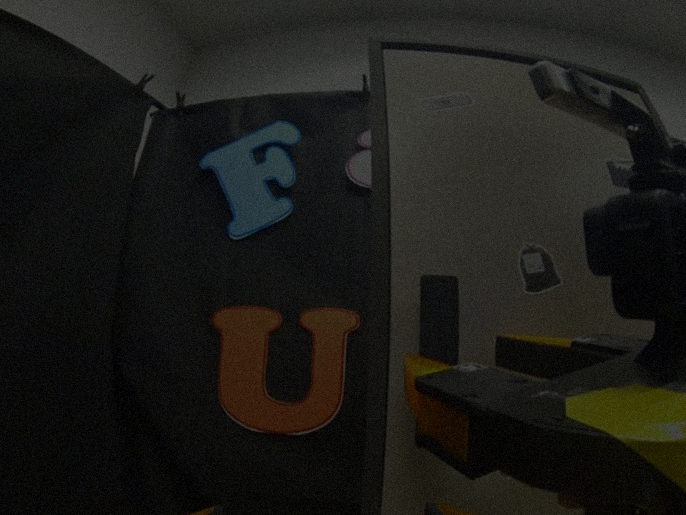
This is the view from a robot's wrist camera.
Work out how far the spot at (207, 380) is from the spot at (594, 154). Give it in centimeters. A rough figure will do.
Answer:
78
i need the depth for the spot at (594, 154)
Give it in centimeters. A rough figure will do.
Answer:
37
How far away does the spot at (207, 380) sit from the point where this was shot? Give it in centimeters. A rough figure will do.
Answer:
73
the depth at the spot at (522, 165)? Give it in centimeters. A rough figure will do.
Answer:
36
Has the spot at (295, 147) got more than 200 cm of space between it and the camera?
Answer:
no
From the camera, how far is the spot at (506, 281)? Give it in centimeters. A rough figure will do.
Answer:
32
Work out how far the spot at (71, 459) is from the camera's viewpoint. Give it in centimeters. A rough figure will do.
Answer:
56
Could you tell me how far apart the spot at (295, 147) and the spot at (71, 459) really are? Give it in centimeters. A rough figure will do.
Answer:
94
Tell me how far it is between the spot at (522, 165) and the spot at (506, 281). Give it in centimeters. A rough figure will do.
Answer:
14
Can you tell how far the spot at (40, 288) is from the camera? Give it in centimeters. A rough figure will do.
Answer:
62
